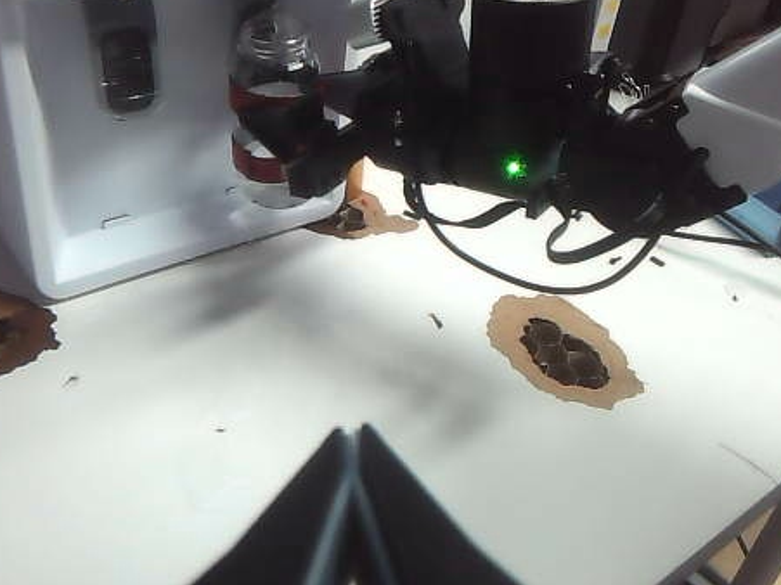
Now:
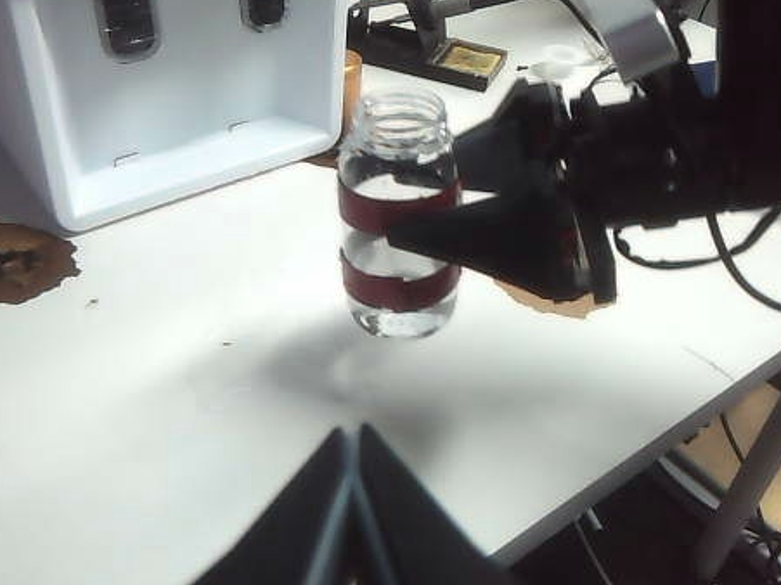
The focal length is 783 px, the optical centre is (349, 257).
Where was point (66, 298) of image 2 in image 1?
[43, 374]
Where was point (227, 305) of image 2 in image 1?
[222, 385]
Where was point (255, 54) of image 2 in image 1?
hidden
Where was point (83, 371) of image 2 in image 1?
[58, 459]
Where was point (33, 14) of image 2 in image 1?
[25, 64]
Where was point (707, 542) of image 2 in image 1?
out of view
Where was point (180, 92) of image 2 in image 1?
[177, 152]
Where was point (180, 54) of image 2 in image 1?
[180, 112]
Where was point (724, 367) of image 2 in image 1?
[765, 467]
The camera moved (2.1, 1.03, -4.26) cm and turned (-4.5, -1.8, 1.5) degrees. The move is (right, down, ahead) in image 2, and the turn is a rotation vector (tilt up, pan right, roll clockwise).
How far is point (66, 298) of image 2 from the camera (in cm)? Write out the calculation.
Same point in image 1: (43, 374)
Lens distortion: small
Corrected for the turn = (43, 374) rotated by (4.5, 1.8, -1.5) degrees = (76, 318)
Disparity in y = 318 - 298 = 20 px
Pixels from centre = 318 - 257 = 61 px
Depth = (focal length × move down - pixels from centre × move ahead) / disparity = (783 × 1.03 - 61 × (-4.26)) / 20 = (806.49 - (-259.86)) / 20 = 1066.35 / 20 = 53.3 cm
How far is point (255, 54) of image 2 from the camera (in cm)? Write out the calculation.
Same point in image 1: hidden, so can't triangulate
Depth by eye ≈ 64.4 cm
